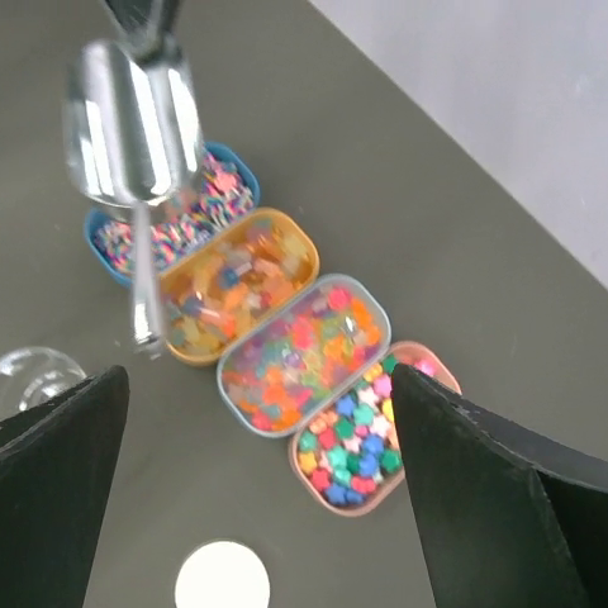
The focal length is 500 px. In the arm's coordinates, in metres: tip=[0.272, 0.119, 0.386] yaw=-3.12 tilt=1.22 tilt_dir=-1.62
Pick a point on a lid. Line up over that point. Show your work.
Lid: at (302, 357)
Spot straight below the gripper: (196, 451)
Error right in the image ≈ 0.105 m
Error up in the image ≈ 0.096 m
Image right, in the arm's axes = (cos(yaw), sin(yaw)) = (cos(-3.12), sin(-3.12)) = (-1.000, -0.022)
Image up, in the arm's axes = (-sin(yaw), cos(yaw)) = (0.022, -1.000)
Move = error right * image right + error up * image up = 0.105 * (-1.000, -0.022) + 0.096 * (0.022, -1.000) = (-0.103, -0.098) m
Goal = tip + move = (0.272, 0.119) + (-0.103, -0.098) = (0.169, 0.021) m
Length of the move = sqrt((-0.103)^2 + (-0.098)^2) = 0.142 m
Already lined up (within 0.02 m)? 0.142 >= 0.02, so no
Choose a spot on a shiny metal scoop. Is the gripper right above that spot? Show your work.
Shiny metal scoop: at (133, 132)
Spot straight below the gripper: (196, 451)
Error right in the image ≈ -0.050 m
Error up in the image ≈ 0.118 m
Image right, in the arm's axes = (cos(yaw), sin(yaw)) = (cos(-3.12), sin(-3.12)) = (-1.000, -0.022)
Image up, in the arm's axes = (-sin(yaw), cos(yaw)) = (0.022, -1.000)
Move = error right * image right + error up * image up = -0.050 * (-1.000, -0.022) + 0.118 * (0.022, -1.000) = (0.053, -0.117) m
Goal = tip + move = (0.272, 0.119) + (0.053, -0.117) = (0.325, 0.002) m
Length of the move = sqrt(0.053^2 + (-0.117)^2) = 0.128 m
Lined up (within 0.02 m)? 0.128 >= 0.02, so no
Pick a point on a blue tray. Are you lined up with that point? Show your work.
Blue tray: at (96, 222)
Spot straight below the gripper: (196, 451)
Error right in the image ≈ -0.118 m
Error up in the image ≈ 0.232 m
Image right, in the arm's axes = (cos(yaw), sin(yaw)) = (cos(-3.12), sin(-3.12)) = (-1.000, -0.022)
Image up, in the arm's axes = (-sin(yaw), cos(yaw)) = (0.022, -1.000)
Move = error right * image right + error up * image up = -0.118 * (-1.000, -0.022) + 0.232 * (0.022, -1.000) = (0.123, -0.229) m
Goal = tip + move = (0.272, 0.119) + (0.123, -0.229) = (0.395, -0.110) m
Length of the move = sqrt(0.123^2 + (-0.229)^2) = 0.260 m
Lined up (within 0.02 m)? 0.260 >= 0.02, so no
